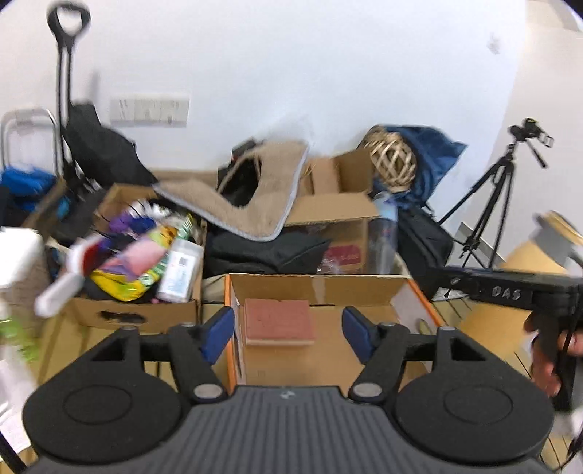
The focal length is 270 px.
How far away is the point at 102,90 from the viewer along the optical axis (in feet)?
1.91

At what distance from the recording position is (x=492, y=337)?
1.178 ft

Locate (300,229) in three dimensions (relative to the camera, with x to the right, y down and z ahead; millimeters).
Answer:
(21, -30, 495)

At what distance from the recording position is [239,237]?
1.496 ft

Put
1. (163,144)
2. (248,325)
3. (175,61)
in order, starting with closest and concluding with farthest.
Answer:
(248,325) → (175,61) → (163,144)

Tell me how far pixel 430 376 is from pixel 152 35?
0.91 m

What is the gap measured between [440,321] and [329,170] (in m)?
0.55

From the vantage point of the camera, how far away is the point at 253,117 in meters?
0.77

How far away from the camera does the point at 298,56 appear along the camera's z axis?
68.1 cm

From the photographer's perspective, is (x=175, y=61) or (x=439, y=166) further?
(x=439, y=166)

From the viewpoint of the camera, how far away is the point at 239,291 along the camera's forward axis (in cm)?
39.8

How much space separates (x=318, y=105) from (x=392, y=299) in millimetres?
635

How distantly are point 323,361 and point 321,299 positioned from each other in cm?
11.3

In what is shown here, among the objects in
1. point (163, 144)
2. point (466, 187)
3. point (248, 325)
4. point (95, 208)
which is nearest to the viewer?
point (248, 325)

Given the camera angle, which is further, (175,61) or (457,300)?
(175,61)

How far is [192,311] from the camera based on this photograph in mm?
328

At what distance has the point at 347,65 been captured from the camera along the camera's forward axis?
72.2cm

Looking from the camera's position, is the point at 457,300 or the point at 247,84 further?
the point at 247,84

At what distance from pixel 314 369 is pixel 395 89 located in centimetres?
91.4

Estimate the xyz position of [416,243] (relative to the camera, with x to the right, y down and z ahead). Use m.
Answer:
(0.287, -0.005, 0.564)

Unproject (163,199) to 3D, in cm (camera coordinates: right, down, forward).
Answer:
(-26.1, -9.6, 51.6)

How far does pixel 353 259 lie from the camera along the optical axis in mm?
608

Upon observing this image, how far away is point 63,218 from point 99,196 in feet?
0.31
